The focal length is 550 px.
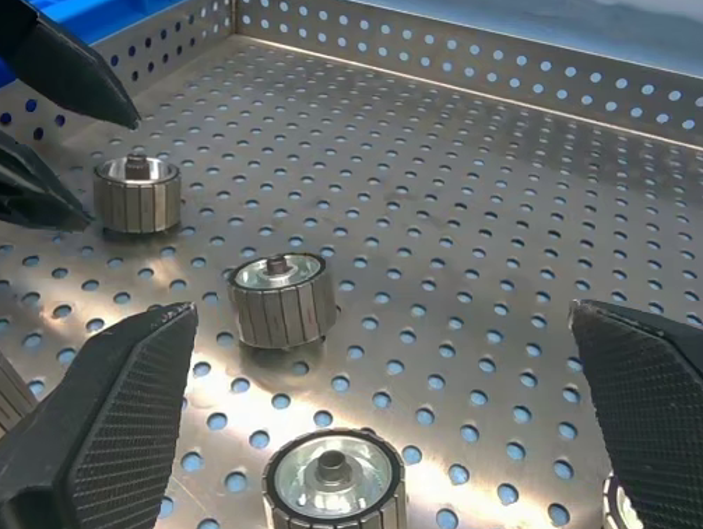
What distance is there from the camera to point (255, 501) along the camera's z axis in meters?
0.167

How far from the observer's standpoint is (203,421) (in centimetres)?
18.5

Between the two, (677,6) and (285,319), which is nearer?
(285,319)

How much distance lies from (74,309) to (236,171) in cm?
11.6

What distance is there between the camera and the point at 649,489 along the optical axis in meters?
0.080

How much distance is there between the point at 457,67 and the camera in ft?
1.271

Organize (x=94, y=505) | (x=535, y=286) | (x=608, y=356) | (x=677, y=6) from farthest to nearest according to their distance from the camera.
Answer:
(x=677, y=6), (x=535, y=286), (x=608, y=356), (x=94, y=505)

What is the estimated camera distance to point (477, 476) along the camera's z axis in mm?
183

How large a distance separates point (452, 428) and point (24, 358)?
155mm

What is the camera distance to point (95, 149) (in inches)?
11.53

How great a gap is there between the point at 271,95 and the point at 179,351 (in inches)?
11.73

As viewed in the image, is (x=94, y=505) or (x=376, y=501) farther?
(x=376, y=501)

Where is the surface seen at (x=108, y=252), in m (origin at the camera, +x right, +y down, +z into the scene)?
(-0.108, -0.005, 0.238)

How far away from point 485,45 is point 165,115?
0.708ft

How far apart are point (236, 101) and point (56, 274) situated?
0.173 meters

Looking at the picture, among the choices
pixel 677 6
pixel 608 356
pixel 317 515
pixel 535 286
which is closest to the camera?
pixel 608 356

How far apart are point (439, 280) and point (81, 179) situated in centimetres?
18.4

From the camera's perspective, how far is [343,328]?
223 millimetres

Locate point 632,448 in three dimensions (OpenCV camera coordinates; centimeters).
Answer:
(4.2, 2.8, 8.5)

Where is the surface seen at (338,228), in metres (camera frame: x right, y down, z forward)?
(-0.006, -0.017, 0.269)

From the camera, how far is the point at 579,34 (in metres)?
0.475

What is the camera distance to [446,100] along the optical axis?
38.2 cm

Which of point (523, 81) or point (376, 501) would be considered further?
point (523, 81)
